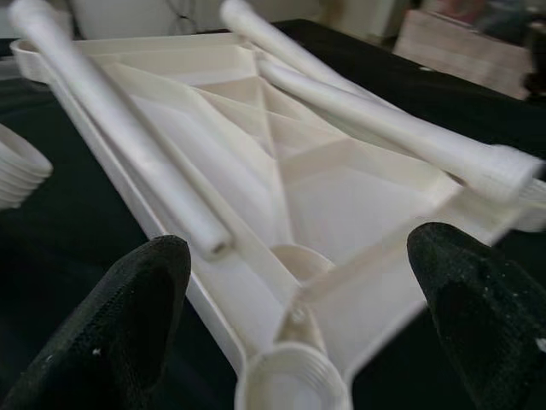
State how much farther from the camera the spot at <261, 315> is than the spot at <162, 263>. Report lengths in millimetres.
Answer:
117
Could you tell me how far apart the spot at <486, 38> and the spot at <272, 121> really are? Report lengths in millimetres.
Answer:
934
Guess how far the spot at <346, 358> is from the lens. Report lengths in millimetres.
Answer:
181
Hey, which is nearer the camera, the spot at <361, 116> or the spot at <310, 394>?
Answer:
spot at <310, 394>
